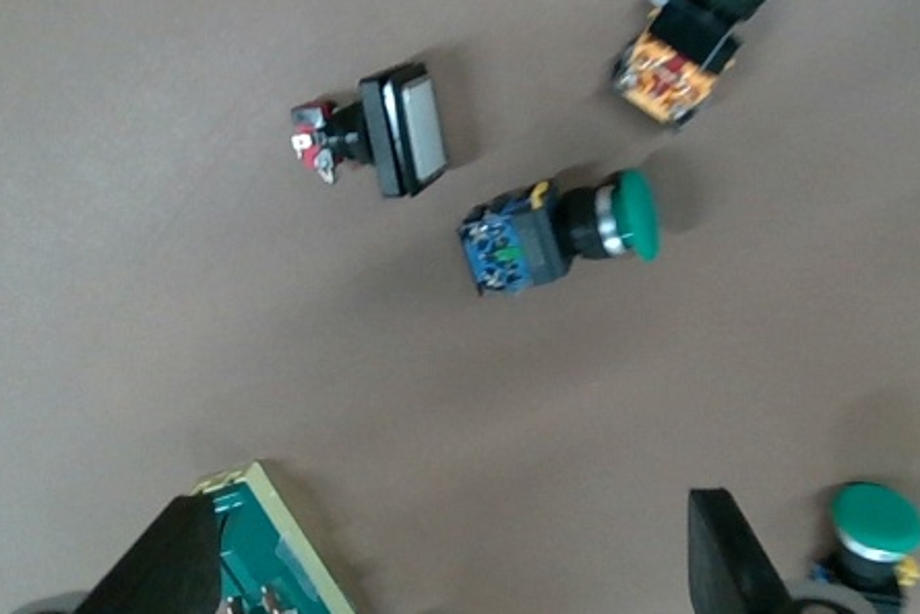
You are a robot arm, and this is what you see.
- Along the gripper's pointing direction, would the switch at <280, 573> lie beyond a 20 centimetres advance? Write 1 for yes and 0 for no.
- 1
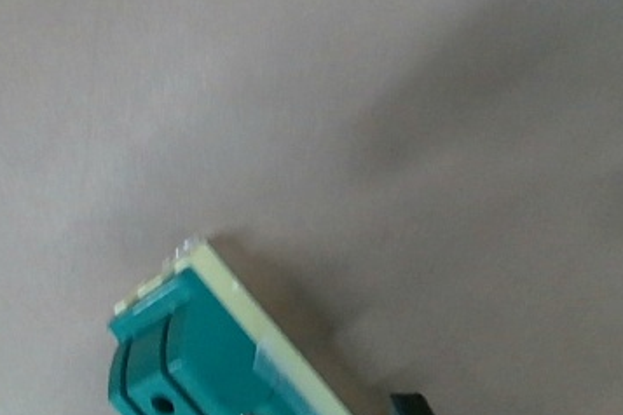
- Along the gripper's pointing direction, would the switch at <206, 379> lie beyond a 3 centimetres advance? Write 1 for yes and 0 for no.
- 1
